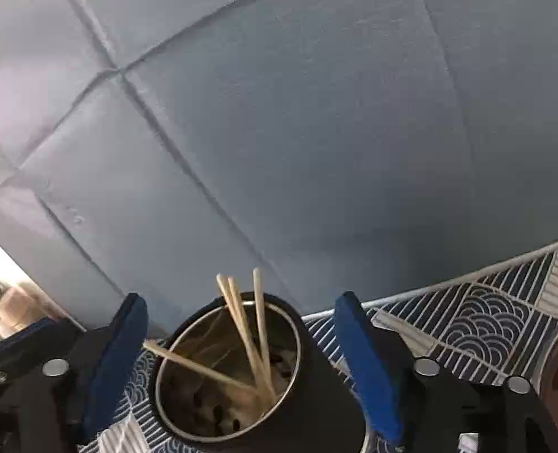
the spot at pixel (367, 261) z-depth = 317 millimetres
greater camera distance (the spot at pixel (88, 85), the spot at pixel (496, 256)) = the spot at pixel (496, 256)
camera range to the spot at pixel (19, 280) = 450 millimetres
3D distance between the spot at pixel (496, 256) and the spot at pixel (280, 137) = 247 millimetres
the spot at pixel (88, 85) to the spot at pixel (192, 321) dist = 195 millimetres
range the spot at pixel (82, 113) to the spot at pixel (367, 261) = 282 millimetres
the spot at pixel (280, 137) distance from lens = 240 millimetres
